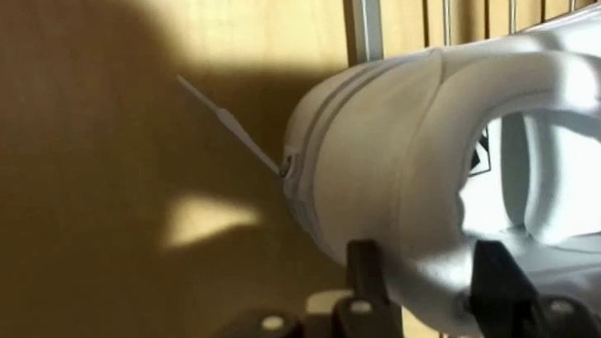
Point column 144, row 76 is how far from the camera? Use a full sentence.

From where the picture was taken, point column 144, row 76 is about 22.9 cm away.

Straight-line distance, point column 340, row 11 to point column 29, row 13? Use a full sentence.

As the crow flies, point column 340, row 11 to point column 29, row 13 is 11.7 cm.

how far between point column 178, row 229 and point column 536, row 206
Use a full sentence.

A straight line from point column 178, row 229 to point column 536, row 206 would be 13.9 cm long.

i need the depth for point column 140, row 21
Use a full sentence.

Point column 140, row 21 is at a depth of 22.6 cm.

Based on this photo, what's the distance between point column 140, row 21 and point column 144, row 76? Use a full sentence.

Point column 140, row 21 and point column 144, row 76 are 1.9 cm apart.

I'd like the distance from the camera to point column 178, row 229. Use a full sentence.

Point column 178, row 229 lies at roughly 24.6 cm from the camera.

